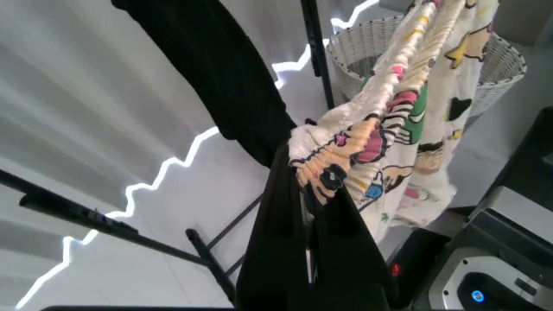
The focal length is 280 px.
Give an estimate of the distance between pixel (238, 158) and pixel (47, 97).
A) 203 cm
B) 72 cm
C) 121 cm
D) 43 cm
B
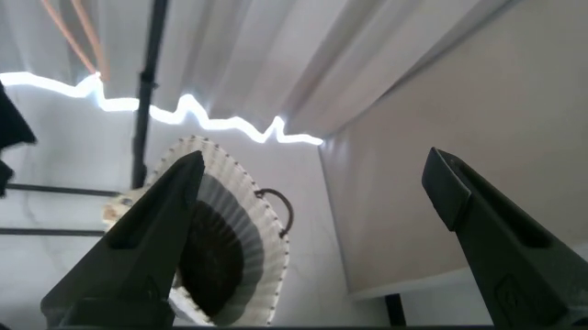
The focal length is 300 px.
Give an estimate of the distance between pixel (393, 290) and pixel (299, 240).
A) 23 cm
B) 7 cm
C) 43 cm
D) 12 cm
C
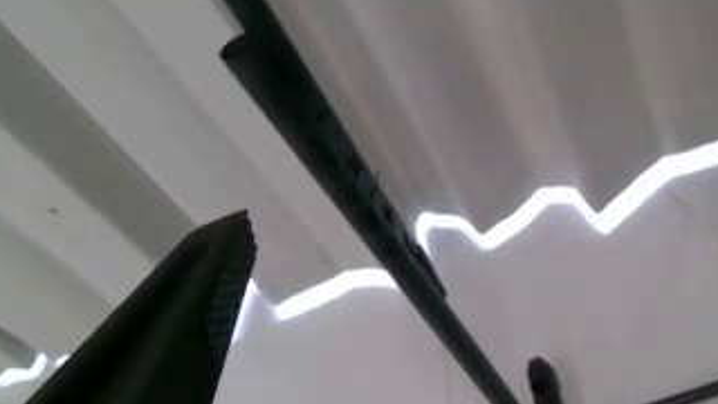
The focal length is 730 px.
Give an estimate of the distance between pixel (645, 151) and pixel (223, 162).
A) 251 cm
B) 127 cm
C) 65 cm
C
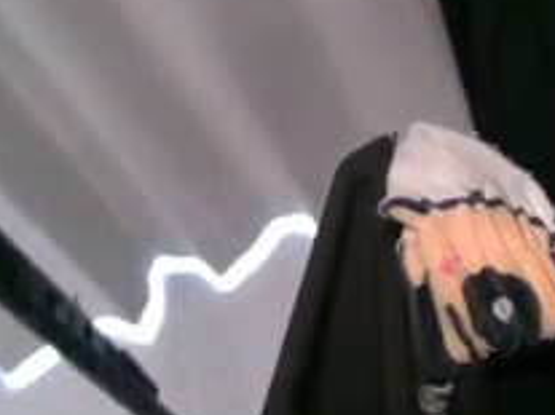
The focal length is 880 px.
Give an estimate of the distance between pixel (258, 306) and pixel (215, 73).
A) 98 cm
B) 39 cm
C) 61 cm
B
